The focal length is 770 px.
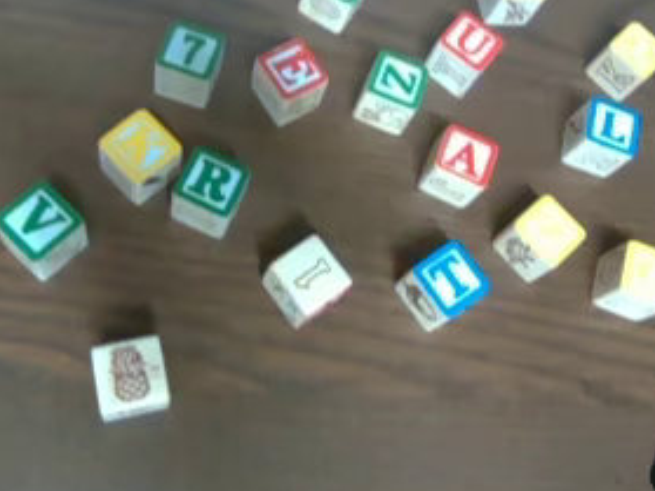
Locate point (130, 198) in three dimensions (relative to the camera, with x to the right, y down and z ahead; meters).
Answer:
(-0.102, -0.024, 0.387)

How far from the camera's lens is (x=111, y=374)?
331 millimetres

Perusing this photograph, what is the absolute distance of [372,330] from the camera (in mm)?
397

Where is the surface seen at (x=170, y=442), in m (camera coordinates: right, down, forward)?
(-0.074, 0.091, 0.357)

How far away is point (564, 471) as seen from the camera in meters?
0.396

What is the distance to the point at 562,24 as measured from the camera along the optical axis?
0.491m

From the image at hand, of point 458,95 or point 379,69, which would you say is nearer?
point 379,69

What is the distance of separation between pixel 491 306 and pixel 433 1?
195 mm

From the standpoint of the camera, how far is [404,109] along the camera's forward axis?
1.343 ft

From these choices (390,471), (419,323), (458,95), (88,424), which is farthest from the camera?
(458,95)

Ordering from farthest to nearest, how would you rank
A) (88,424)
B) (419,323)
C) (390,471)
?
(419,323) > (390,471) > (88,424)

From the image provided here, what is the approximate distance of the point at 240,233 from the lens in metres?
0.397

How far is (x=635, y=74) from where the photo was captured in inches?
17.90

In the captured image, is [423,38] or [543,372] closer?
[543,372]

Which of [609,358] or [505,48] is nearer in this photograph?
[609,358]

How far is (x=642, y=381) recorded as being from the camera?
422 mm

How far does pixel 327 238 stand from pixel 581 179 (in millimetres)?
160

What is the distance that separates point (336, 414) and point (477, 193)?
13.6 centimetres

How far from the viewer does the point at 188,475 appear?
0.354m

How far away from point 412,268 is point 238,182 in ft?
0.348

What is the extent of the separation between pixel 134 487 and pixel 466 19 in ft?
1.001

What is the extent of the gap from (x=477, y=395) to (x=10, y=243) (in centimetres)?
24.0

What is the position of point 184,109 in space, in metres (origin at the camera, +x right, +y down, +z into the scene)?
(-0.079, -0.075, 0.412)
